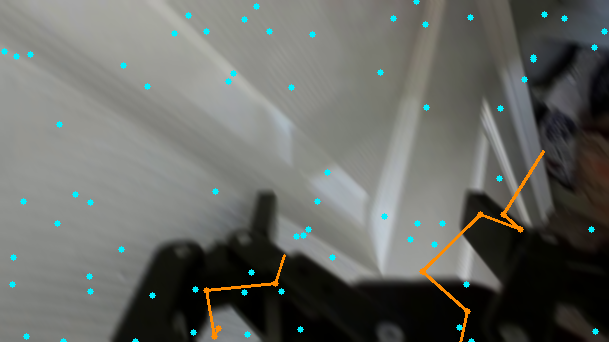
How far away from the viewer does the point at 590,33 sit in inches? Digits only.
33.5
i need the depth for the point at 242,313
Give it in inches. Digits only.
4.4
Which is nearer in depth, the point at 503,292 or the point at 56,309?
point at 503,292
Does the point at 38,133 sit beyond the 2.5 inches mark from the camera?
Yes.
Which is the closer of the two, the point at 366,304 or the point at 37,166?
point at 366,304
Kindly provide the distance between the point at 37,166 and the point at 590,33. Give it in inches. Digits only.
44.2
